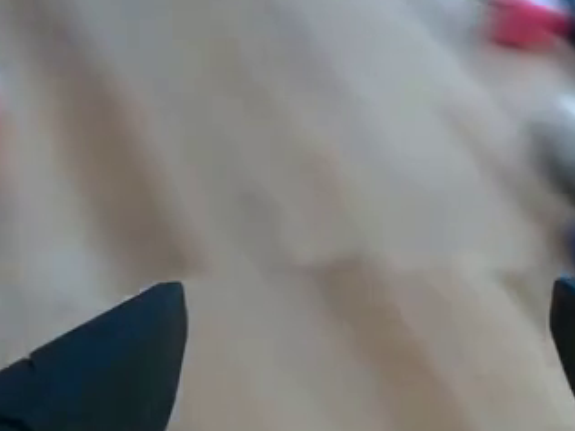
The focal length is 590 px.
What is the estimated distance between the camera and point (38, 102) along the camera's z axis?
0.32 metres

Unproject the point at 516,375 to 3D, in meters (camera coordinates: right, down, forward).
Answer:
(0.106, 0.074, 0.269)

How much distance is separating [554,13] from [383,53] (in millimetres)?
121

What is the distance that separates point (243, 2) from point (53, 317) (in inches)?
9.45

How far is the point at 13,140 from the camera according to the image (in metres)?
0.31

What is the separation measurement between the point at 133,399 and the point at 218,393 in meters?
0.17

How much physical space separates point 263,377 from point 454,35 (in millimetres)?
279

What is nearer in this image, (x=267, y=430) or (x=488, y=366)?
(x=267, y=430)

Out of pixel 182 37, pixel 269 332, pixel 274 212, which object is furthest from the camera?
pixel 182 37

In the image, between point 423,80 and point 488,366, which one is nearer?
point 488,366

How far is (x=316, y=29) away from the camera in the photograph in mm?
388

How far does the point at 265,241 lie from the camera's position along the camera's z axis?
292 mm

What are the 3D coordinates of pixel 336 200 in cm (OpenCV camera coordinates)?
(2.7, -0.8, 31.2)

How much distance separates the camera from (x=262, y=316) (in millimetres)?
270

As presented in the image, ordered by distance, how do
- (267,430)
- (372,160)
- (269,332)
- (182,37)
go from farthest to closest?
(182,37) → (372,160) → (269,332) → (267,430)

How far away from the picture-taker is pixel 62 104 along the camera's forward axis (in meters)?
0.32

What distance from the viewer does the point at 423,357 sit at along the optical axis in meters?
0.27

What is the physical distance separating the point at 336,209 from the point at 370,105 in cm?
8.2

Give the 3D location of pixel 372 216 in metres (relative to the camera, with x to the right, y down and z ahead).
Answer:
(0.045, 0.000, 0.309)

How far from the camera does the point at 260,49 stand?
37.0 cm

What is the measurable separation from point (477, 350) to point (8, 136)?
255 mm

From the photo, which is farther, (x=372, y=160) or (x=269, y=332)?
(x=372, y=160)

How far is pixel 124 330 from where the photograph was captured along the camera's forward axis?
0.278 feet
